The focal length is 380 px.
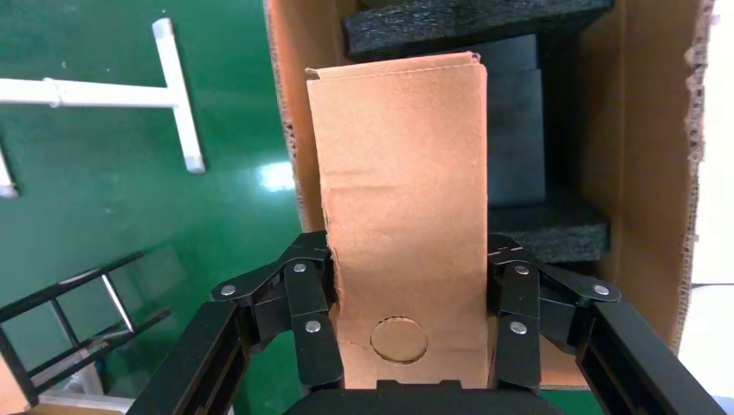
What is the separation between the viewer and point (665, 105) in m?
0.315

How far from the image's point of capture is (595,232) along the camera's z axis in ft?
1.365

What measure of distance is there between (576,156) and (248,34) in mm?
1077

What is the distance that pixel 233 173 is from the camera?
1394 mm

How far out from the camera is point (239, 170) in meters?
1.384

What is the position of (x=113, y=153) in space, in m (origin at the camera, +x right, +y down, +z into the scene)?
(-1.031, -0.238, 1.515)

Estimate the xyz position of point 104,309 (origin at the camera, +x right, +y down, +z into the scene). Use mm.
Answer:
(-1290, 480, 1826)

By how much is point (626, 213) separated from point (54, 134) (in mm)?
1999

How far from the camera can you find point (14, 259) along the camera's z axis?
1.935 m

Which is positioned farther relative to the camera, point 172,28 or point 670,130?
point 172,28

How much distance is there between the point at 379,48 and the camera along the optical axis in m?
0.424

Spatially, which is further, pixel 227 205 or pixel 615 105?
pixel 227 205

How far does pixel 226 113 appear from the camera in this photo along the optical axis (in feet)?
4.321

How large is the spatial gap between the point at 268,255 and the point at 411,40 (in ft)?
3.982

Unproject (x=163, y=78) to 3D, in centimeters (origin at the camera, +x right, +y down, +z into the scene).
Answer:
(-73.1, -47.8, 133.4)

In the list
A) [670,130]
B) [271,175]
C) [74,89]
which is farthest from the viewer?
[271,175]

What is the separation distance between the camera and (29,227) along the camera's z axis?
181.9 centimetres

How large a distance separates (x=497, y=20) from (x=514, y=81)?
0.110 m

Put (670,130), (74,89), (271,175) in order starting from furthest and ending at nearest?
(271,175), (74,89), (670,130)

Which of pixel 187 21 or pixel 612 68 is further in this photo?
pixel 187 21

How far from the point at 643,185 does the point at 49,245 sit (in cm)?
234.1

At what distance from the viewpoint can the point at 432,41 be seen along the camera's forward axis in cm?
41.3

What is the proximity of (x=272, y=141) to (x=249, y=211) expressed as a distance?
0.299 m
